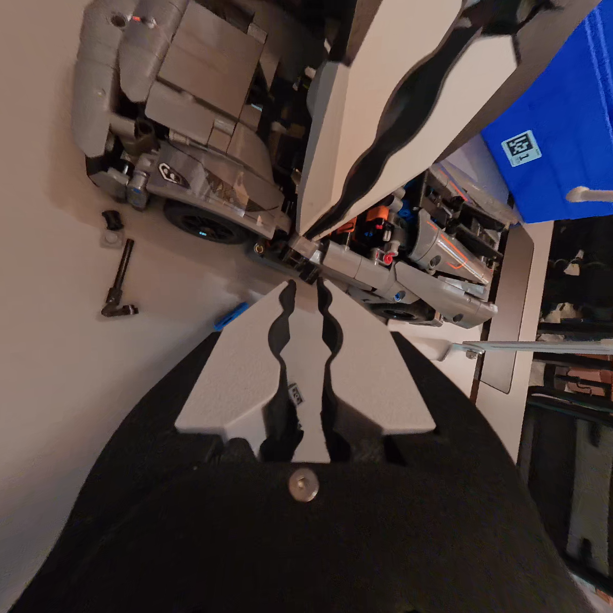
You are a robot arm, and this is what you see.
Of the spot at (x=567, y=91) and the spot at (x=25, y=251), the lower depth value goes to the spot at (x=25, y=251).
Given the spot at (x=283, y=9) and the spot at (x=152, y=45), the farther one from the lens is the spot at (x=283, y=9).
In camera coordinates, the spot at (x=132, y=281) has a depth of 13.7 cm.
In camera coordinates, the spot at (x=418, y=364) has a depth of 8.2 cm.
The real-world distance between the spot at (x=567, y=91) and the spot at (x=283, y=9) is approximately 30.7 cm.
